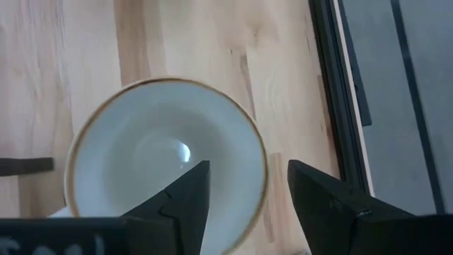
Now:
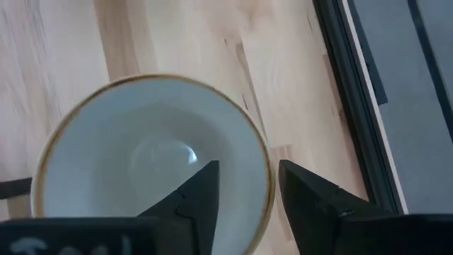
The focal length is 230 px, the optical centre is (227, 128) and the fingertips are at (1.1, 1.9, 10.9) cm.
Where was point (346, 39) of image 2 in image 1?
[339, 61]
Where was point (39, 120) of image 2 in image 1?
[49, 105]
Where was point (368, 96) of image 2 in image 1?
[354, 116]
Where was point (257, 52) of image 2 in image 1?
[259, 66]
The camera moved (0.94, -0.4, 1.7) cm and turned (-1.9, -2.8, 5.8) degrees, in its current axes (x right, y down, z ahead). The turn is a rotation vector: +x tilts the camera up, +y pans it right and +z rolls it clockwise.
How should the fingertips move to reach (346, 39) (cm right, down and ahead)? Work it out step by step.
Same point in image 1: (339, 61)
Lens distortion: small
With the camera's turn undone = (339, 61) rotated by (1.9, 2.8, -5.8) degrees = (347, 39)
Shift in x = 347 - 346 = 1 px, too small to triangulate
Depth by eye ~ 24.8 cm
Right of the camera ~ 13.0 cm
Down from the camera ~ -9.8 cm
From the fingertips = (right, down, depth) - fingertips = (13.0, -9.8, 24.8) - (1.1, 1.9, 10.9) = (11.9, -11.7, 13.9) cm
Between the fingers? no
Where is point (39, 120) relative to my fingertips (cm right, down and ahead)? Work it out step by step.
Same point in image 1: (49, 105)
Lens distortion: small
With the camera's turn undone = (49, 105) rotated by (1.9, 2.8, -5.8) degrees = (64, 115)
Shift in x = 64 - 39 = 25 px
Pixels from centre = 64 - 227 = -163 px
Depth = (focal length * move right - pixels from centre * move ahead) / shift = (230 * 0.94 - (-163) * 1.7) / 25 = (216.2 - (-277.1)) / 25 = 493.3 / 25 = 19.7 cm
Right of the camera ~ -16.3 cm
Down from the camera ~ -0.7 cm
From the fingertips = (right, down, depth) - fingertips = (-16.3, -0.7, 19.7) - (1.1, 1.9, 10.9) = (-17.4, -2.6, 8.8) cm
Between the fingers? no
